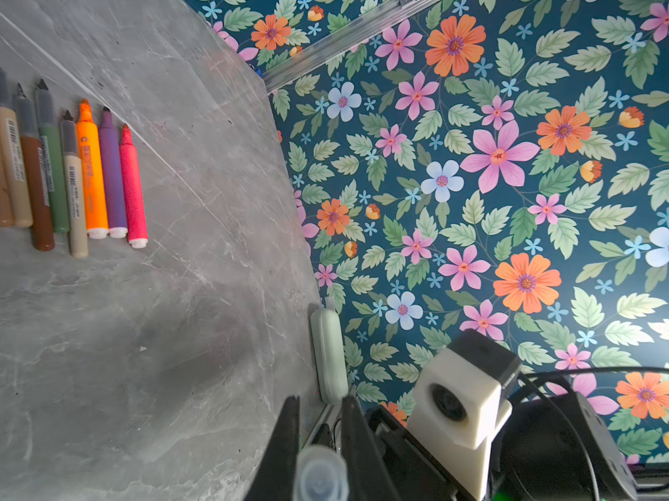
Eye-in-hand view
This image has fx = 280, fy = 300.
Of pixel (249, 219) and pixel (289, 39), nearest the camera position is pixel (249, 219).
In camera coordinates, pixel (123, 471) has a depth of 21 cm.
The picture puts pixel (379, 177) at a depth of 69 cm.
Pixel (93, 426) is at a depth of 20 cm.
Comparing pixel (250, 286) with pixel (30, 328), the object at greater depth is pixel (250, 286).
